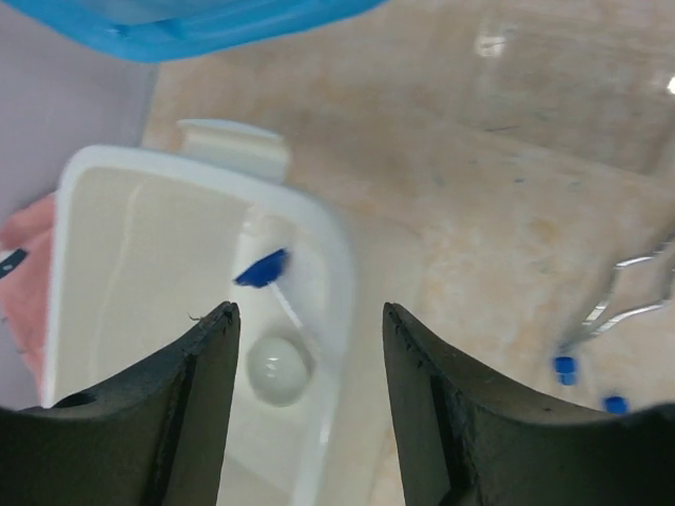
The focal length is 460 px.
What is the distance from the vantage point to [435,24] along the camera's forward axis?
35.2 centimetres

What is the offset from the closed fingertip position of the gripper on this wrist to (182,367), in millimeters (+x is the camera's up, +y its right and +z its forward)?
(-3, -21, -61)

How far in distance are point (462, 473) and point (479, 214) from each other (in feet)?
0.963

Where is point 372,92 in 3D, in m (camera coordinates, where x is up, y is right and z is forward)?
(0.133, 0.029, 0.380)

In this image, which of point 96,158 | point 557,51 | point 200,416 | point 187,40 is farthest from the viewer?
point 557,51

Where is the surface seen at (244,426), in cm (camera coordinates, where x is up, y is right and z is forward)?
(-18.5, -10.0, 47.9)

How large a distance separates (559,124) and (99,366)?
0.383 m

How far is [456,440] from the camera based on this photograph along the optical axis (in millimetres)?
76

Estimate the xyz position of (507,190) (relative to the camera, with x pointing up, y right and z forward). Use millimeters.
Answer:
(45, 122, 336)

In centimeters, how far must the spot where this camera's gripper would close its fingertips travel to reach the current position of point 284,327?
30.1

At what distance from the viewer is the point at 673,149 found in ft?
0.946

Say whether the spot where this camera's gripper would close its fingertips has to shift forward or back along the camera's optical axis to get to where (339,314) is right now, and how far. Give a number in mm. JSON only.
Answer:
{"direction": "forward", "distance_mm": 58}

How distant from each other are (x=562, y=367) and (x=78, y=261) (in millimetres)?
347

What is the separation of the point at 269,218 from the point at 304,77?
0.133 metres

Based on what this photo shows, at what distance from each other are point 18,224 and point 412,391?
48.5 centimetres

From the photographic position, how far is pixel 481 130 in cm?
34.2

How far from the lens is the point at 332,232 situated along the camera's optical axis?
0.201 meters

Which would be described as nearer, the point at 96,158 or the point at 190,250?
the point at 96,158

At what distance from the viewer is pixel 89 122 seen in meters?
0.476

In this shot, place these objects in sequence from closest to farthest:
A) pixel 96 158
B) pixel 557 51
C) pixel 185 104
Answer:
1. pixel 96 158
2. pixel 557 51
3. pixel 185 104

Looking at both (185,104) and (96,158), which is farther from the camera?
(185,104)

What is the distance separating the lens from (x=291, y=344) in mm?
440

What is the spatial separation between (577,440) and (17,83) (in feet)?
1.690

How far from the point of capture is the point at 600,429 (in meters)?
0.044

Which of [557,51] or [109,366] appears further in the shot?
[109,366]

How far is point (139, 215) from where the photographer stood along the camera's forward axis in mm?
336

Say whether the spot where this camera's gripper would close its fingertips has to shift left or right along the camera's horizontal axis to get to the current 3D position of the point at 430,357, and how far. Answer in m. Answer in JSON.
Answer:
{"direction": "right", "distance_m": 0.029}
